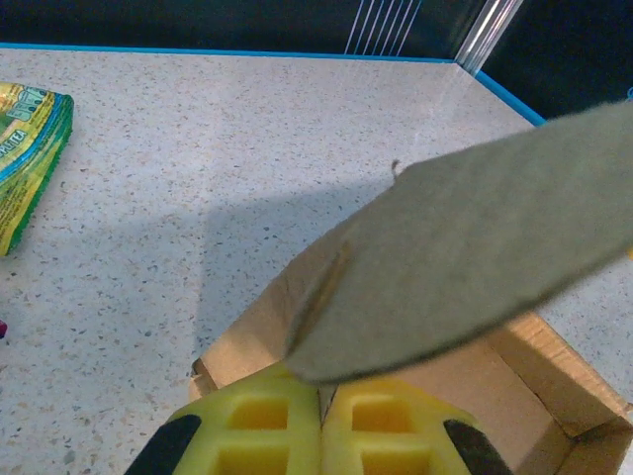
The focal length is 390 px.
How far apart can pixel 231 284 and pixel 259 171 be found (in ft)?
0.38

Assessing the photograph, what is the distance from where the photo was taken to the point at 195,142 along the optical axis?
1.064 ft

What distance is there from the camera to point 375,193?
35.1 cm

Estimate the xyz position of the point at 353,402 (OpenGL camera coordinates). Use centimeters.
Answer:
(0.7, -3.0, -6.9)

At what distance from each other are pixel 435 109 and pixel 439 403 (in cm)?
51.0

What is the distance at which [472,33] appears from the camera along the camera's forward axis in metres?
0.67

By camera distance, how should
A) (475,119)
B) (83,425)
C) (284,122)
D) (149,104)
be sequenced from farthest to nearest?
(475,119) > (284,122) > (149,104) > (83,425)

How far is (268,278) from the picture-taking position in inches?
10.08

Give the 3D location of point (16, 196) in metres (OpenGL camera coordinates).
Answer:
(-0.170, 0.023, -0.216)

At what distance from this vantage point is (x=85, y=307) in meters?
0.21

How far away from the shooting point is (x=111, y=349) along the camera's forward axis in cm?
19.7

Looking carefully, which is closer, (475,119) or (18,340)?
(18,340)

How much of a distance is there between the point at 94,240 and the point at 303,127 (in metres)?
0.23

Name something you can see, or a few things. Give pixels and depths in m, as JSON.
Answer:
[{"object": "bag", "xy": [25, 159], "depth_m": 0.229}]

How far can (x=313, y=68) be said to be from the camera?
19.00 inches

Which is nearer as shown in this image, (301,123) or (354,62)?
(301,123)

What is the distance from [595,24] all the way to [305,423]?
72.9 centimetres

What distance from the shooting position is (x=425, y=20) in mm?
605
